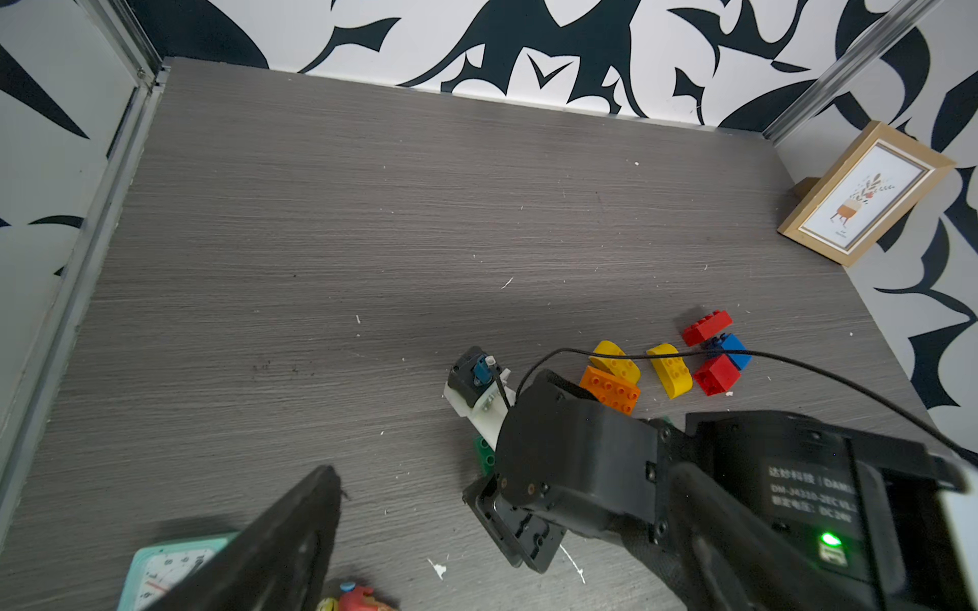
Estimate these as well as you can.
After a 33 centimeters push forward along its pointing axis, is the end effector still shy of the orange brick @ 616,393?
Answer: no
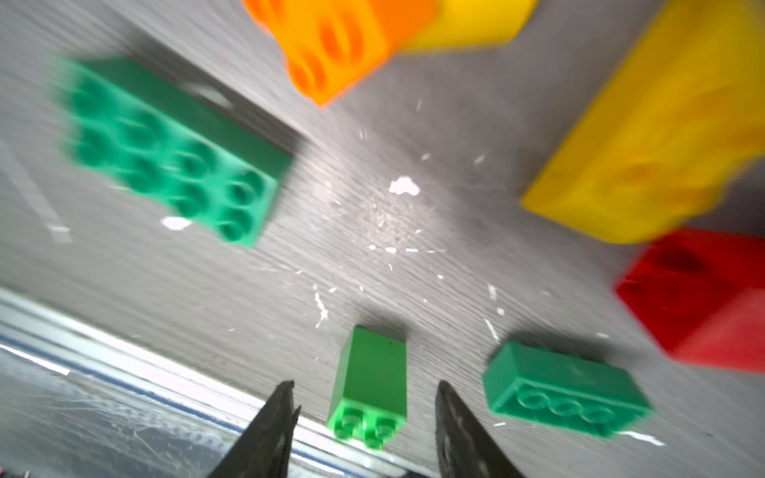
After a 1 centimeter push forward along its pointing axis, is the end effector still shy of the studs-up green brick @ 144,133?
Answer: yes
